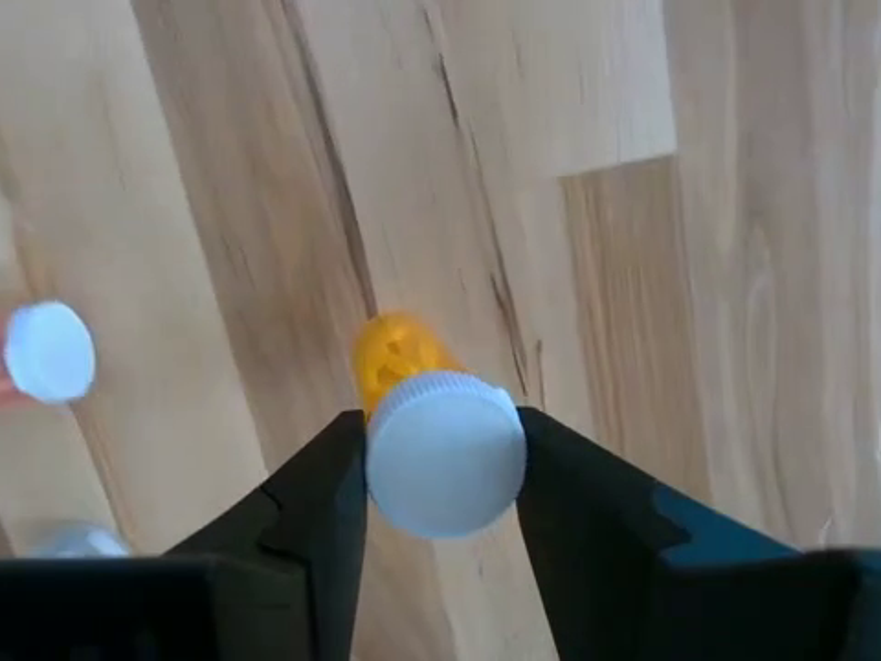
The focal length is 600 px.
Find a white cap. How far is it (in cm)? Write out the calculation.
Position in the image: (445, 432)
Opposite edges: (446, 371), (446, 537)
Apparent size = 537 − 371 = 166 px
Actual size ≈ 2.6 cm
Depth = focal length × actual size ÷ apparent size = 600 × 2.6 ÷ 166 = 9.4 cm
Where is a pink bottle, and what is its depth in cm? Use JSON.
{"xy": [17, 358], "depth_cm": 14.8}
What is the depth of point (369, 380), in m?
0.145
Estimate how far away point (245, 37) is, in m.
0.154
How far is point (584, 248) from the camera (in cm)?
16.7
